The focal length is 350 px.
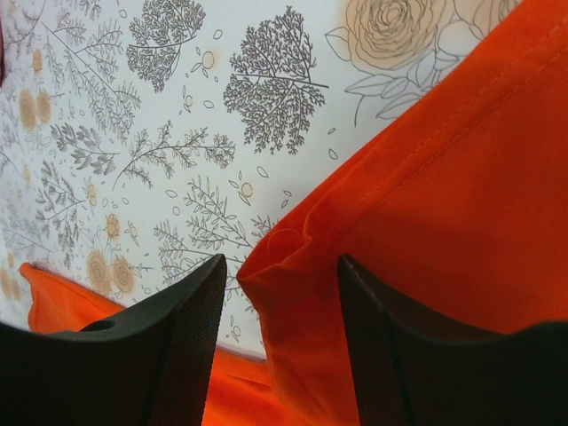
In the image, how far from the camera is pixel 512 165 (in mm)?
108

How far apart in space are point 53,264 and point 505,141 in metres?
0.398

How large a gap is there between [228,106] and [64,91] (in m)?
0.190

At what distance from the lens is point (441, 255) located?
12.5 centimetres

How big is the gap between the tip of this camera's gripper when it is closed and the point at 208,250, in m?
0.072

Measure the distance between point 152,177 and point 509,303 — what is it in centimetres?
20.5

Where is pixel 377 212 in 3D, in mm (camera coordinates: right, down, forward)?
(36, -2, 134)

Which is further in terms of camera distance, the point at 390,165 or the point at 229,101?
the point at 229,101

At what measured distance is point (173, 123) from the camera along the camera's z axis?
208 millimetres

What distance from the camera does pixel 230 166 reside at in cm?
18.5

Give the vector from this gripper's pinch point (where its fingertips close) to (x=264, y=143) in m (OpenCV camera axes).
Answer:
(-0.008, -0.055, 0.020)

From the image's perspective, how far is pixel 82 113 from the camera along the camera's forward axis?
271 mm

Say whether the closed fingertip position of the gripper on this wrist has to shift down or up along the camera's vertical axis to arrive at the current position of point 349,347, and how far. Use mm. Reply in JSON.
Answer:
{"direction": "down", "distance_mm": 26}

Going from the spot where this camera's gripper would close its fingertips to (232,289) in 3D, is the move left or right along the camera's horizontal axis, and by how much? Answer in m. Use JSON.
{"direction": "left", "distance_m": 0.028}

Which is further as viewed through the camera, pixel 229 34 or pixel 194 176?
pixel 194 176

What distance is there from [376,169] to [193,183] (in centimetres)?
11.5

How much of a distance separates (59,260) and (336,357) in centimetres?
31.2

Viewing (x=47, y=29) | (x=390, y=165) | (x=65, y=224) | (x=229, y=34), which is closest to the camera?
(x=390, y=165)

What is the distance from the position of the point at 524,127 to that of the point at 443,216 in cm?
3.6

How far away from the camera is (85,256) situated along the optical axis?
30.6cm

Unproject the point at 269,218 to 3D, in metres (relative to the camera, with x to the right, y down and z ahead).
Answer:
(-0.007, 0.001, 0.175)

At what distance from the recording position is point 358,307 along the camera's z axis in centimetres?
10.6

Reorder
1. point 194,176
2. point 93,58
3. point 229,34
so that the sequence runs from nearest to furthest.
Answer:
1. point 229,34
2. point 194,176
3. point 93,58

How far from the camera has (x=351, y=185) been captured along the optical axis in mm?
135

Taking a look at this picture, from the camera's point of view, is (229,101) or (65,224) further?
(65,224)

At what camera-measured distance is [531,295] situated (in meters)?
0.111

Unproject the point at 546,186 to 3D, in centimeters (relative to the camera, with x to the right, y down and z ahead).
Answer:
(7.9, -0.9, 10.4)
